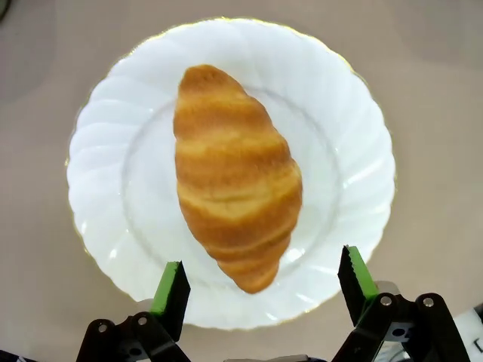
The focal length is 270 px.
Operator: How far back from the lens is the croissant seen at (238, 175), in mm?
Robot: About 129 millimeters
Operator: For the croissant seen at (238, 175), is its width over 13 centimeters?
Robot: No
